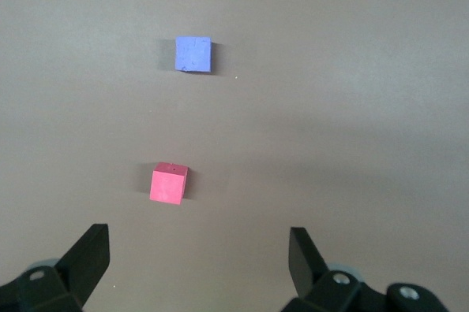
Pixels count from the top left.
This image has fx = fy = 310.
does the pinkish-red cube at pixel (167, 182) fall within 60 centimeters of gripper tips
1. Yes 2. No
1.
